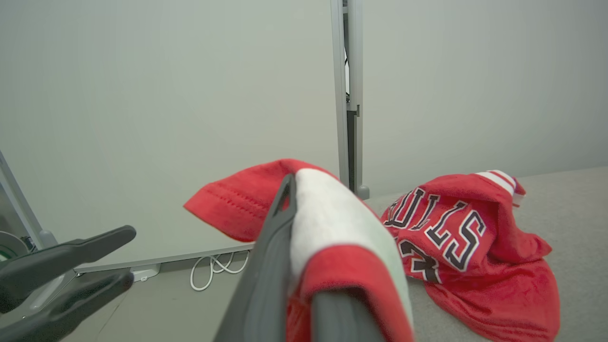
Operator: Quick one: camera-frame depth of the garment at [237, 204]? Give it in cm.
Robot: 10.4 centimetres
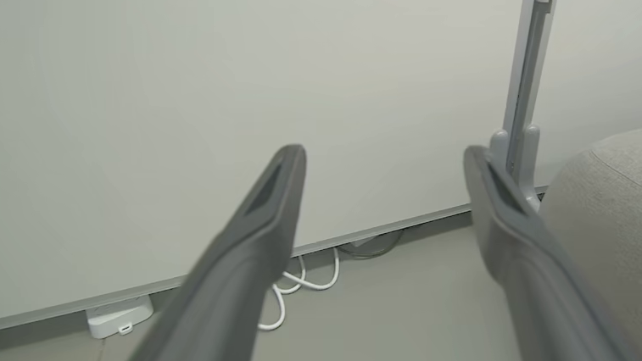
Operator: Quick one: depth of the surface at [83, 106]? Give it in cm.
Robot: 58.1 centimetres
